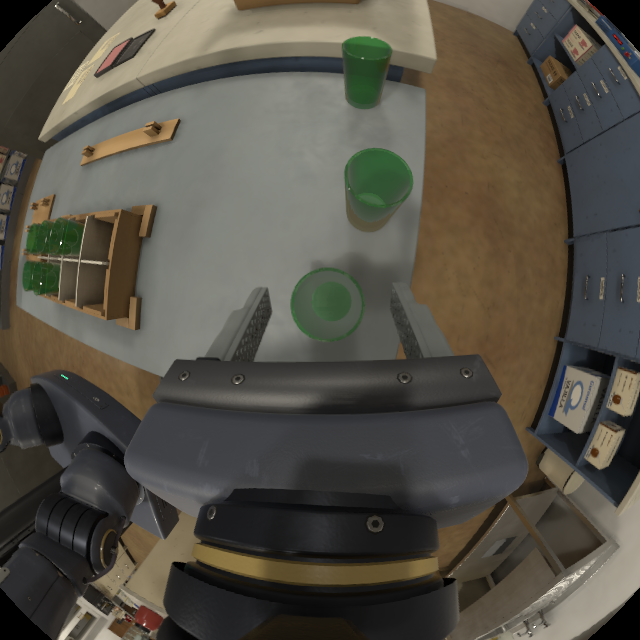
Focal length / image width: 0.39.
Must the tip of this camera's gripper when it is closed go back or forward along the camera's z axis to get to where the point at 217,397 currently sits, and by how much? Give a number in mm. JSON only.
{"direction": "back", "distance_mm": 96}

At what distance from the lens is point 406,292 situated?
5.51 inches

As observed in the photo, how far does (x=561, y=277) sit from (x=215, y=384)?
5.773 ft

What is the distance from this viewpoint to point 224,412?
2.47 inches

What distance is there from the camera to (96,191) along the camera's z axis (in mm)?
284

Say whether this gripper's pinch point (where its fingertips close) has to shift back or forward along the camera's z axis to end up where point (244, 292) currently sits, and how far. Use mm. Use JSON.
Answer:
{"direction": "forward", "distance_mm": 116}

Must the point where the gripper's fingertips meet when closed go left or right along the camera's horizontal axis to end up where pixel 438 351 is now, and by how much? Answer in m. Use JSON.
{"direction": "right", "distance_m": 0.042}

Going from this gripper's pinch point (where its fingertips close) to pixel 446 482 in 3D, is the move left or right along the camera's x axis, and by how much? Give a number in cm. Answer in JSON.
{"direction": "right", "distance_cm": 2.0}

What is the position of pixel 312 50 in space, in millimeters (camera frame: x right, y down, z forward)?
(-11, -381, 207)

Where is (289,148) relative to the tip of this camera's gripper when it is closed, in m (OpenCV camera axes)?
(-0.044, -0.195, 0.094)

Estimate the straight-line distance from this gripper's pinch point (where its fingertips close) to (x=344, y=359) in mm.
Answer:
131

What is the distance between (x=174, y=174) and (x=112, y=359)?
1.625 m

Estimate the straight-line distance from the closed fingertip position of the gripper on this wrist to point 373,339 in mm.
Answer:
127

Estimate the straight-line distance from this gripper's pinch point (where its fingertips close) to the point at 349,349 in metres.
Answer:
0.126

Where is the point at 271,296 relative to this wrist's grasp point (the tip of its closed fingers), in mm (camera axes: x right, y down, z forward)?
(-61, -12, 114)

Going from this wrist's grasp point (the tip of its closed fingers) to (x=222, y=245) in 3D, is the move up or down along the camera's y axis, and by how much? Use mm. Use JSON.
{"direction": "up", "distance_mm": 74}

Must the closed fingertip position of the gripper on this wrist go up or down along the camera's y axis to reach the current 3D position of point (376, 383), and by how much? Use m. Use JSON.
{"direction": "down", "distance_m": 0.033}

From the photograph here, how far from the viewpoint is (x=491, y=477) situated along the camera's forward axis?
1.54 inches

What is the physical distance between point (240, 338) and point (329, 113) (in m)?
0.309

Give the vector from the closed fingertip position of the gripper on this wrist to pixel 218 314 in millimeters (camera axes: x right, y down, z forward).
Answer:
(-128, 8, 122)
